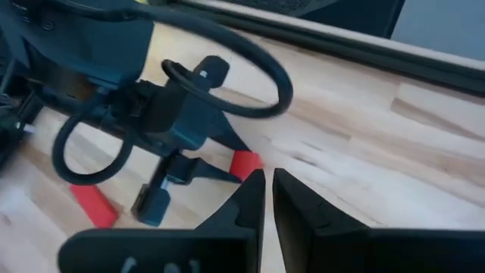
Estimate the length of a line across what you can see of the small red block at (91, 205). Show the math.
Real span ≈ 3.6 cm
Endpoints: (84, 211), (104, 196)
Apparent span = √((104 - 84)² + (211 - 196)²) = 25 px
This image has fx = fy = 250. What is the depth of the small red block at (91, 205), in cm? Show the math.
Depth = focal length × real span / apparent span = 250 × 3.6 / 25 = 36.0 cm
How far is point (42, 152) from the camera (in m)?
0.44
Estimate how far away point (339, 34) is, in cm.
33.5
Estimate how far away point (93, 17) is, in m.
0.15
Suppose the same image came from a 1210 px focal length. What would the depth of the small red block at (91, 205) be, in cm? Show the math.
Depth = focal length × real span / apparent span = 1210 × 3.6 / 25 = 174.2 cm
